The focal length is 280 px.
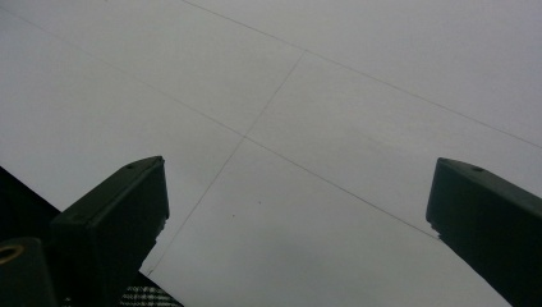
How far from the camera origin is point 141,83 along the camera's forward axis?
0.23m

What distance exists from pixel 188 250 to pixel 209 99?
112 mm

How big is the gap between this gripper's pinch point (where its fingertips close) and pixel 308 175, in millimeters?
79

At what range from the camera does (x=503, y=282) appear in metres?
0.07

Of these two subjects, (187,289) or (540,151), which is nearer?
(187,289)

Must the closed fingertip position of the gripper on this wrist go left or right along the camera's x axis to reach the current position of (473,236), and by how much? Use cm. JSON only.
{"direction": "right", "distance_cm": 4.9}

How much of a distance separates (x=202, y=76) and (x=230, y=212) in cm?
11.5

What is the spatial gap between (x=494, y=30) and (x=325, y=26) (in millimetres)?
139

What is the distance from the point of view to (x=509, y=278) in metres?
0.07

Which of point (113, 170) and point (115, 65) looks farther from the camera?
point (115, 65)

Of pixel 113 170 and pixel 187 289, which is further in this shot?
pixel 113 170

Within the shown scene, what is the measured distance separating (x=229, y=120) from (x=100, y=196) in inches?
5.73

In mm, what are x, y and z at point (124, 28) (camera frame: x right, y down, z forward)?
(-133, -114, 252)

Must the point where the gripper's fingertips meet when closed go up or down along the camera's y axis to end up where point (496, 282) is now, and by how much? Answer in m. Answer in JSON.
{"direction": "down", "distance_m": 0.027}

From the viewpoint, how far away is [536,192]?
0.18 m

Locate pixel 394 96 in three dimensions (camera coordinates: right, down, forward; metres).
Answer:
(0.094, -0.043, 0.210)

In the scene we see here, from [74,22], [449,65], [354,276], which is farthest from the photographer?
[74,22]

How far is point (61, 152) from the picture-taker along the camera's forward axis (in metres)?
0.20

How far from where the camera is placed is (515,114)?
199mm

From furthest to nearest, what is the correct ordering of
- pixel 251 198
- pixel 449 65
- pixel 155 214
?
pixel 449 65, pixel 251 198, pixel 155 214

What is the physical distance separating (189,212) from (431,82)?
0.20 metres

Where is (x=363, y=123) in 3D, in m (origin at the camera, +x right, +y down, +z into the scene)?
(0.068, -0.022, 0.202)

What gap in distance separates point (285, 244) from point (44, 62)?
0.847 ft

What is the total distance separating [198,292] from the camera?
16.4 cm

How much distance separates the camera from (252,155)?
0.20 metres

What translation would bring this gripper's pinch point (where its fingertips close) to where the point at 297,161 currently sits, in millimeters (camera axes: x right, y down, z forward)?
(10, -1, 81)

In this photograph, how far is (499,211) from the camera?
0.07 meters
